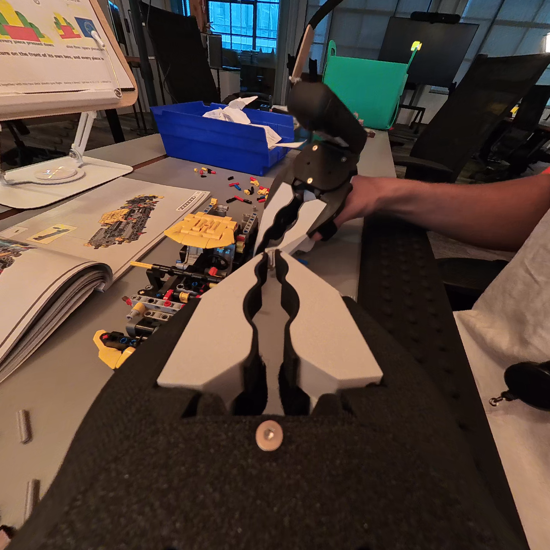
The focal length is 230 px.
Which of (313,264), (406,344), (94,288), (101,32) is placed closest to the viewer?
(406,344)

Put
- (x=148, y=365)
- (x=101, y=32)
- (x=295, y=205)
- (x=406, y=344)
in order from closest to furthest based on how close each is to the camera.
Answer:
1. (x=148, y=365)
2. (x=406, y=344)
3. (x=295, y=205)
4. (x=101, y=32)

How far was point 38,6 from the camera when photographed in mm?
322

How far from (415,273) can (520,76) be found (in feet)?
3.597

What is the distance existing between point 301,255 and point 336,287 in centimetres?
7.2

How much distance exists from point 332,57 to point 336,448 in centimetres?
156.0

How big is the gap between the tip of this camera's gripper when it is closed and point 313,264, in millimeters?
173

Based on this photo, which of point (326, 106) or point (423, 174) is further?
point (423, 174)

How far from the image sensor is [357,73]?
1.113 meters

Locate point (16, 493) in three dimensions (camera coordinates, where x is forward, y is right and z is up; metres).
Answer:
(0.133, -0.149, -0.126)

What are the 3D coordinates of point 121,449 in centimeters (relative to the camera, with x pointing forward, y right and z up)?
(5.1, -3.4, -3.8)

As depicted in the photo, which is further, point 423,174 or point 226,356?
point 423,174

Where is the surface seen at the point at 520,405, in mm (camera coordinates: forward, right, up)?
(191, 204, -108)

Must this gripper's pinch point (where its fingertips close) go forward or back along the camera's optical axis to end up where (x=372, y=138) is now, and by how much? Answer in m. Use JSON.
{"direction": "forward", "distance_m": 0.872}

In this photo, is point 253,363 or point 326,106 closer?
point 253,363

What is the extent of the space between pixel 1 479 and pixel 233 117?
2.444 feet

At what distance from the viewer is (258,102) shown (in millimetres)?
1484

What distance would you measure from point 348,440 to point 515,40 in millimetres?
7939

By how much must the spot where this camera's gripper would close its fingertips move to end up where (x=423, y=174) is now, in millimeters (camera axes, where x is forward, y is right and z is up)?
(803, 615, 402)

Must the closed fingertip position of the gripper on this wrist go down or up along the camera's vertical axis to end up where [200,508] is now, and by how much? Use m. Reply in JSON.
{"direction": "down", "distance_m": 0.055}

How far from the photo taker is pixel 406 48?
465.9 cm

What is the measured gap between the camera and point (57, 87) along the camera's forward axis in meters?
0.335

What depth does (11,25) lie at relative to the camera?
0.297 m

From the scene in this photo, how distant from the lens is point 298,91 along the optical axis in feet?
0.643

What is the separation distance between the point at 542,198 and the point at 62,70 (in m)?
0.690

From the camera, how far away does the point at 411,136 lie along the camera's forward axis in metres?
4.625

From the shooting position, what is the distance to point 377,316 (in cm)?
23.2
